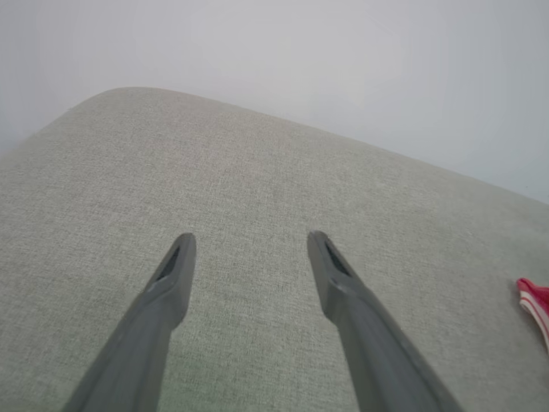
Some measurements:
### The spot at (323, 168) and the spot at (208, 381): which is further from the camera?
The spot at (323, 168)

### Find the distance between the spot at (220, 360) and the camera.
148 mm

### Is the spot at (138, 208) farther from the camera than the spot at (211, 302), or is it the other way around?
The spot at (138, 208)

### Where along the depth axis is the spot at (238, 208), counting from the camera?
227 mm

### How far back from the lens is the spot at (491, 278)?
242 mm

